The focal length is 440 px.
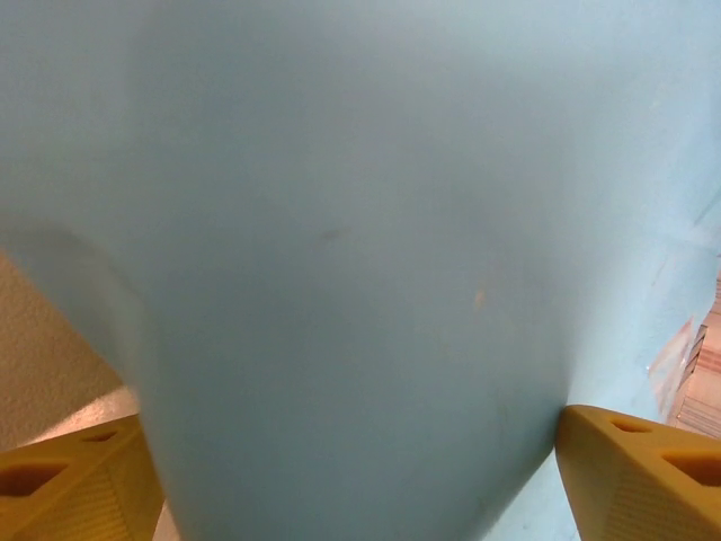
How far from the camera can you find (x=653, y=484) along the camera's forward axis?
6.4 cm

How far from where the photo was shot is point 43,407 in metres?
0.094

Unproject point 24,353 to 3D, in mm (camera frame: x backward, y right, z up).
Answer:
(-89, -68, -18)

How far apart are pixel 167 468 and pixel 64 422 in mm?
26

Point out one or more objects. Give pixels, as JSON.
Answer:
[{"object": "paper", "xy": [361, 259]}]

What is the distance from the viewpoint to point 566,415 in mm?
90

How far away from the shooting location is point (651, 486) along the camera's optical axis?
0.211 feet

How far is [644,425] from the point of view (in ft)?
0.260

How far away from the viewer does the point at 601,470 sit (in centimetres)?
7.7

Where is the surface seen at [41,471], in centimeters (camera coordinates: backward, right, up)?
(-7.2, -5.2, -3.4)

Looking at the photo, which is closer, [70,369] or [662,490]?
[662,490]

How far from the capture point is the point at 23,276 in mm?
85

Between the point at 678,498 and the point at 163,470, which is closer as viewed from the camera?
the point at 678,498

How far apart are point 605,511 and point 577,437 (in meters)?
0.013

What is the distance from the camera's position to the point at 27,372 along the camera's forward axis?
9.0cm

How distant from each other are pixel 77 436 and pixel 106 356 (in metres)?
0.022

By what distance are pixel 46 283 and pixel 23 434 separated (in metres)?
0.035
